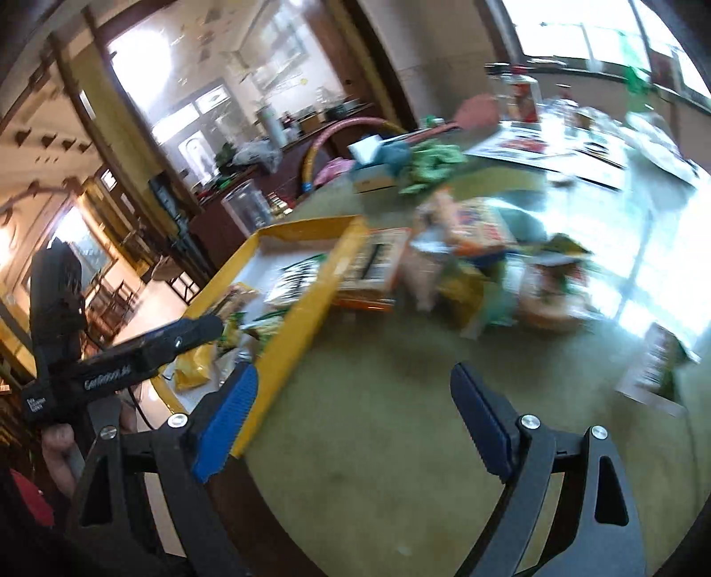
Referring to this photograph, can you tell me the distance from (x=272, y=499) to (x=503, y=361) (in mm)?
246

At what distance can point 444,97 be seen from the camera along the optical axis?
141.4 cm

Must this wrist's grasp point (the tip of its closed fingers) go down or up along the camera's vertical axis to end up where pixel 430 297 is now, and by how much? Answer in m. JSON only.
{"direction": "up", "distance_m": 0.033}

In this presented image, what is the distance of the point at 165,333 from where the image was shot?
0.134m

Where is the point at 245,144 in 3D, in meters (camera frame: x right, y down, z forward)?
(-0.558, -0.775, 1.198)

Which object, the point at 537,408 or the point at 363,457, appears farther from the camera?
the point at 363,457

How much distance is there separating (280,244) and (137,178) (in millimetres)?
1185

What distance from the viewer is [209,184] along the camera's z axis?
3.970 feet

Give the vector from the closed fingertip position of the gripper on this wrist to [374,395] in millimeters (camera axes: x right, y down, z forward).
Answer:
(19, 59, 111)

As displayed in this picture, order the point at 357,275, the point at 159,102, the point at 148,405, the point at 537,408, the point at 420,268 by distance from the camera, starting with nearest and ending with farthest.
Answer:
the point at 537,408 → the point at 420,268 → the point at 357,275 → the point at 159,102 → the point at 148,405

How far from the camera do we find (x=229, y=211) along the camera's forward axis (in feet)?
1.761

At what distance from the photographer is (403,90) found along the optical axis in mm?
1417

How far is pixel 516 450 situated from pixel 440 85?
6.568 feet

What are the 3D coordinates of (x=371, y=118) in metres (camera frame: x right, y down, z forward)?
(0.105, -1.006, 1.348)

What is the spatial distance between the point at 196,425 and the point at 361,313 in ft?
0.838

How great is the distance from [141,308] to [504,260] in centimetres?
448.1

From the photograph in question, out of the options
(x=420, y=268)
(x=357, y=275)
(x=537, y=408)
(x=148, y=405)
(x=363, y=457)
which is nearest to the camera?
(x=537, y=408)

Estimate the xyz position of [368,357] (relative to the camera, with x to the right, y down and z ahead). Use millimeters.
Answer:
(16, 65, 273)

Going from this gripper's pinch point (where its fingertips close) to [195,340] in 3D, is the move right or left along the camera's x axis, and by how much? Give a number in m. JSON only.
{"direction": "left", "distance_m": 0.099}

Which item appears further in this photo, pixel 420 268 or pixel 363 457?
pixel 420 268

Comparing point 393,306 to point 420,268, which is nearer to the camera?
point 420,268

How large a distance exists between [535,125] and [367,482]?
2.580ft

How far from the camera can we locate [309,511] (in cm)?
17.8

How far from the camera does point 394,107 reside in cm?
153.2

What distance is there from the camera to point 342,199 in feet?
1.712

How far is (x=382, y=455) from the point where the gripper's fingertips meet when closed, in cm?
12.0

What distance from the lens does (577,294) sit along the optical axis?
0.545 feet
